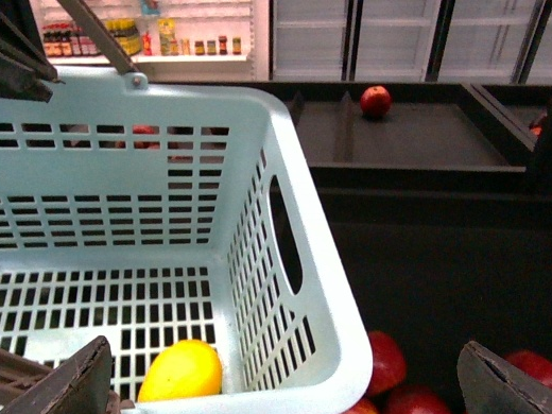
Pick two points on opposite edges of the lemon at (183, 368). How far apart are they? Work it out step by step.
Real size ≈ 6.1 cm
Opposite edges: (147, 372), (221, 365)
Size in pixels = sqrt((221 - 147)^2 + (372 - 365)^2) = 74 px
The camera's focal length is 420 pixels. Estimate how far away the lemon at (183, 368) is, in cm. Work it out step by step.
Distance = focal length * real size / size in pixels = 420 * 6.1 / 74 = 34.6 cm
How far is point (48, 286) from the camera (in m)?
0.44
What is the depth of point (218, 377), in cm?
35.4
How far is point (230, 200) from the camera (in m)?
0.42
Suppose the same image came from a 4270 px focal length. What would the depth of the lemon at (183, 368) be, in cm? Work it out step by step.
Distance = focal length * real size / size in pixels = 4270 * 6.1 / 74 = 352.0 cm
